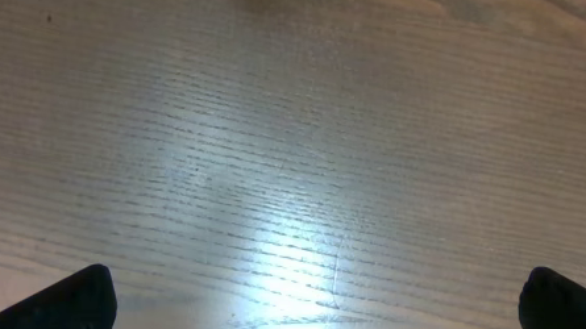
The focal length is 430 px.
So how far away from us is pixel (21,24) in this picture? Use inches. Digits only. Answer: 8.0
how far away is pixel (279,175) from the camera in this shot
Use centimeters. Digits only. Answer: 23.3
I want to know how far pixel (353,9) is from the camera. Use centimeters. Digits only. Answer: 20.2
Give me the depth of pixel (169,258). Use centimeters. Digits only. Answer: 25.1
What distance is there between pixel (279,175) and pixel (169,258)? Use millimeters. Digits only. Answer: 81
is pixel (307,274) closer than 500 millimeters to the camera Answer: yes
